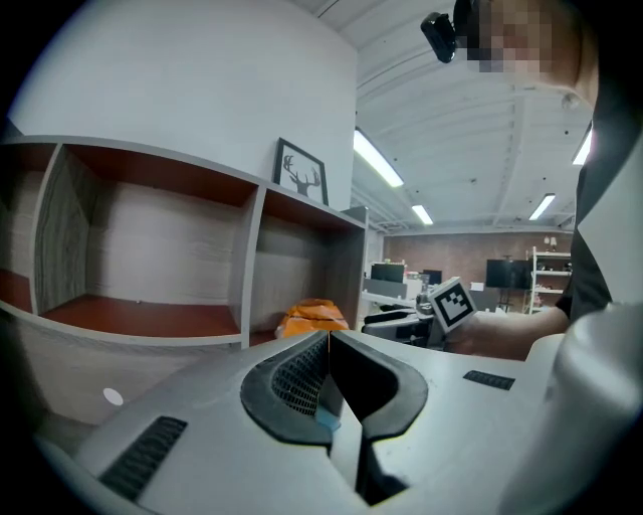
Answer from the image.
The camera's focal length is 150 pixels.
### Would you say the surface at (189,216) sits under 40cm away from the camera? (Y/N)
Y

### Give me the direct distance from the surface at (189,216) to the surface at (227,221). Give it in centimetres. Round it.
My estimate is 7cm.

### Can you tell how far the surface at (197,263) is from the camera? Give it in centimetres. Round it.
Approximately 24cm.

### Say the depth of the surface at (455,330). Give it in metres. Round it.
Depth: 0.18m.

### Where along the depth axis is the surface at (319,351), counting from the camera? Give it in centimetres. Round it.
It's roughly 9cm from the lens.

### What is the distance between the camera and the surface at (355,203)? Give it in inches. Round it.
Maybe 140in.

